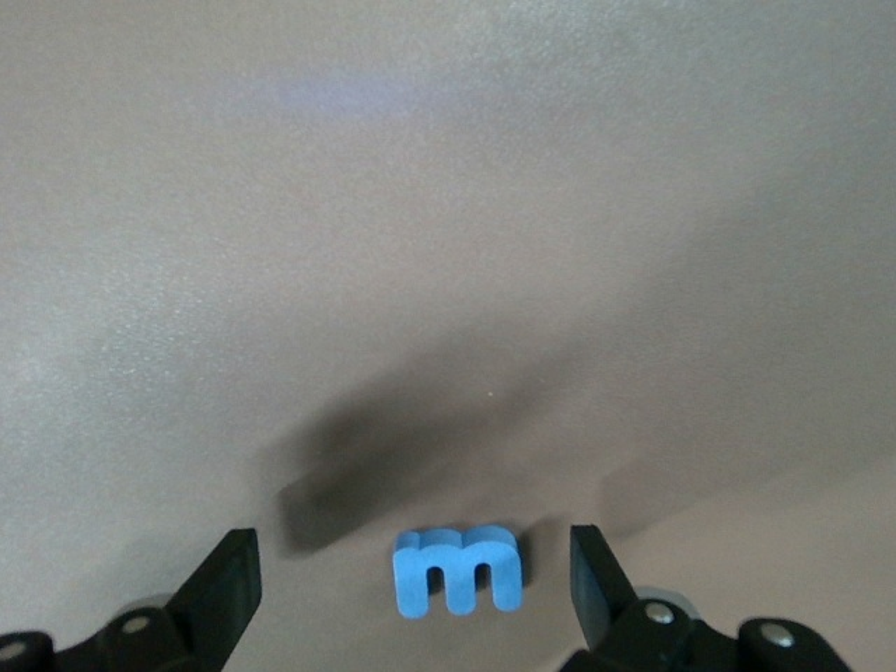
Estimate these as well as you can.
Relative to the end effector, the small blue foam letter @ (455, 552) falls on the right.
